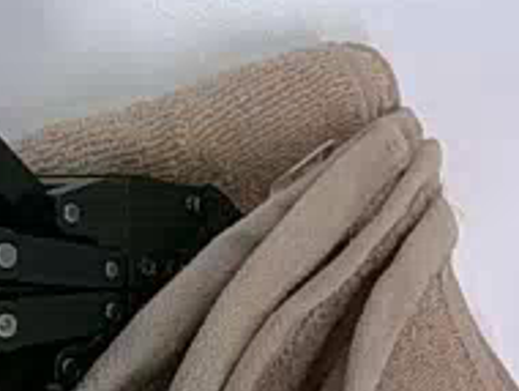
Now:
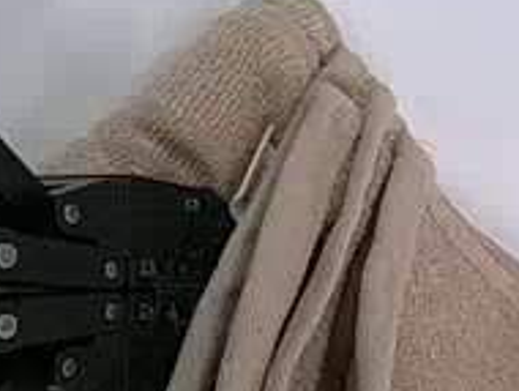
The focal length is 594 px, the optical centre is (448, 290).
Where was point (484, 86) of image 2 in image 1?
[448, 90]
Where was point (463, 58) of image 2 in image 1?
[423, 60]
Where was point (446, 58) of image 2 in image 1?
[404, 59]
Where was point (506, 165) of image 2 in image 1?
[474, 177]
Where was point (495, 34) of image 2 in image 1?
[460, 35]
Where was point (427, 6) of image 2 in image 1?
[382, 1]
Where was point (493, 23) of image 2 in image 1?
[456, 23]
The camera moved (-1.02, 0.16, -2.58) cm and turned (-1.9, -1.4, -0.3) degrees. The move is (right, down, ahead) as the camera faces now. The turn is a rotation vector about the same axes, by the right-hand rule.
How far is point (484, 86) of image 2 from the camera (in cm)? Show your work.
In image 1: (448, 90)
Lens distortion: small
With the camera's turn undone = (448, 90) rotated by (1.9, 1.4, 0.3) degrees = (464, 68)
Parallax in x = 464 − 484 = -20 px
Pixels from centre = 464 − 448 = 16 px
Depth = (focal length × move right − pixels from centre × move ahead) ÷ parallax = (594 × (-1.02) − 16 × (-2.58)) ÷ (-20) = (-605.88 − (-41.28)) ÷ (-20) = -564.6 ÷ (-20) = 28.2 cm
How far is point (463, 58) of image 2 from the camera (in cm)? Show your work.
In image 1: (423, 60)
Lens distortion: small
With the camera's turn undone = (423, 60) rotated by (1.9, 1.4, 0.3) degrees = (439, 37)
Parallax in x = 439 − 463 = -24 px
Pixels from centre = 439 − 448 = -9 px
Depth = (focal length × move right − pixels from centre × move ahead) ÷ parallax = (594 × (-1.02) − (-9) × (-2.58)) ÷ (-24) = (-605.88 − 23.22) ÷ (-24) = -629.1 ÷ (-24) = 26.2 cm
